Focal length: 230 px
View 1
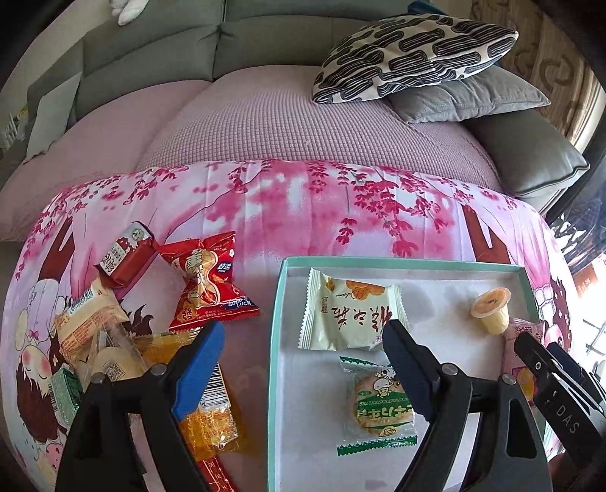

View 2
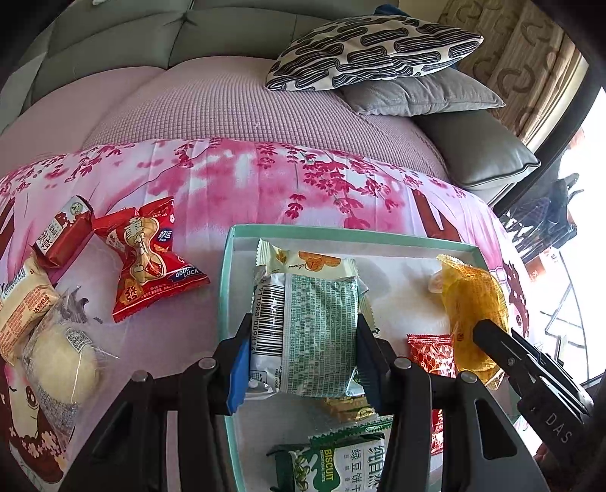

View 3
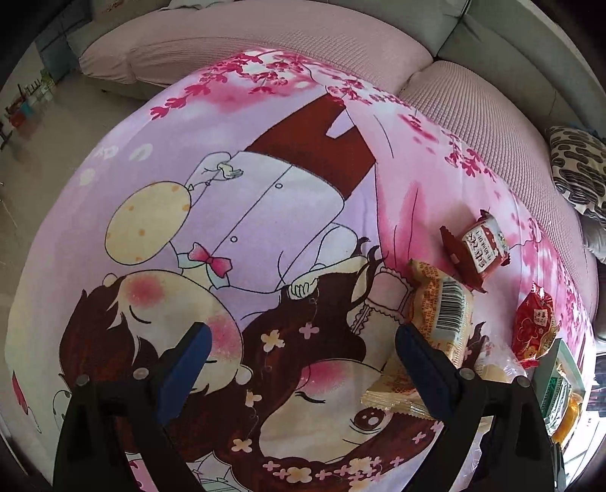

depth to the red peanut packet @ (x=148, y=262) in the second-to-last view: 0.120 m
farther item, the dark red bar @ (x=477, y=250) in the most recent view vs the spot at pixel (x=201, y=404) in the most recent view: the dark red bar @ (x=477, y=250) in the most recent view
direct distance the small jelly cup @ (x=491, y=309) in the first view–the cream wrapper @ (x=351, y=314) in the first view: 0.142 m
